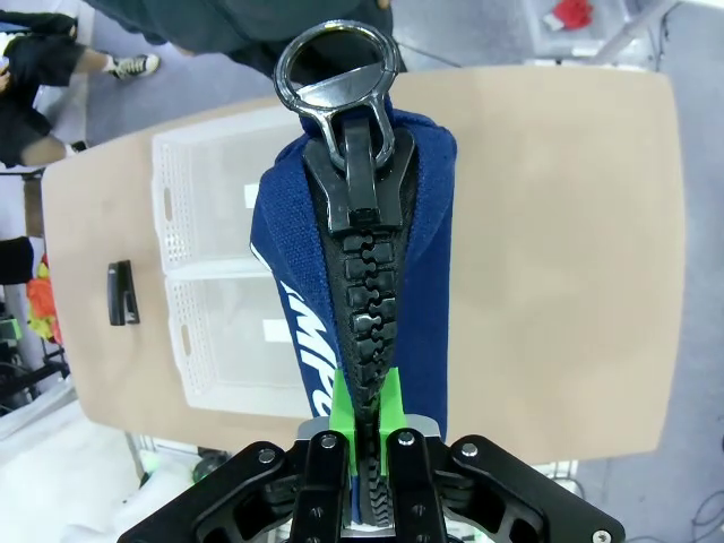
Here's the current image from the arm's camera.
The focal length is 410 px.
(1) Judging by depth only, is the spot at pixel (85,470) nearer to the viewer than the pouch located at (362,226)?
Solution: No
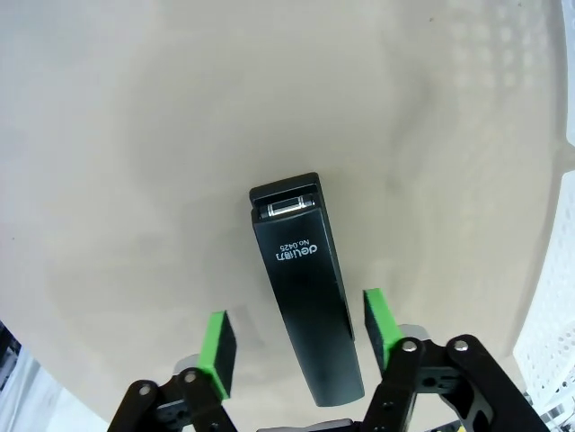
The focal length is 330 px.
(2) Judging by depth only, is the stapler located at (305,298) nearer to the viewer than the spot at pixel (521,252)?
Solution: Yes
